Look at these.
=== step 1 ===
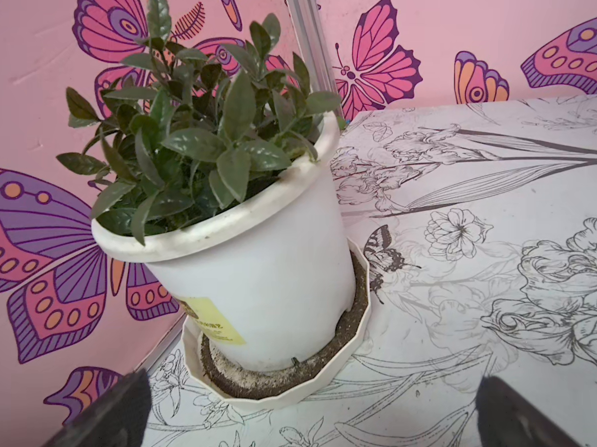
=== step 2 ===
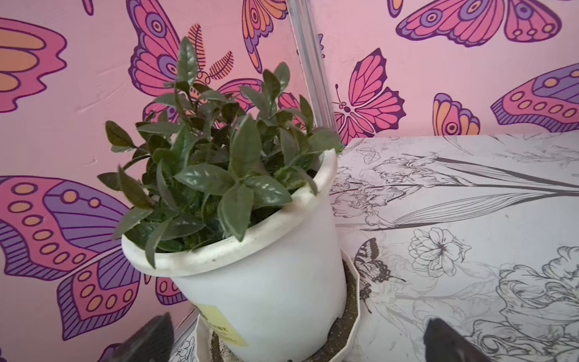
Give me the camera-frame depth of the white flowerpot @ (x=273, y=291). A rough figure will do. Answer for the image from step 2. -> 164 millimeters.
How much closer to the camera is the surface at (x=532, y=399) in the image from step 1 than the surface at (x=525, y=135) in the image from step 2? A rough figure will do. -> 179 millimeters.
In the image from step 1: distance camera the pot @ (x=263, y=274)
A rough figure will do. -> 192 millimeters.
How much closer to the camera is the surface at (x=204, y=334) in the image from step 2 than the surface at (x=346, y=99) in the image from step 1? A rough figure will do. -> 312 millimeters.
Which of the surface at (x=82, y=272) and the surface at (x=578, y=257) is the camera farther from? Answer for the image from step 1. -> The surface at (x=82, y=272).
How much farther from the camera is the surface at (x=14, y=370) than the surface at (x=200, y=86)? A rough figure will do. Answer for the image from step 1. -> 96 millimeters.
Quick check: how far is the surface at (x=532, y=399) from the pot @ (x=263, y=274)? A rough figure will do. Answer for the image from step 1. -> 169 millimeters.
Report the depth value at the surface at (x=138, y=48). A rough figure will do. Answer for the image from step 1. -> 331 millimeters.
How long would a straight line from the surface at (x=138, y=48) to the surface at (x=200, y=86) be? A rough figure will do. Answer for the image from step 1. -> 196 millimeters.
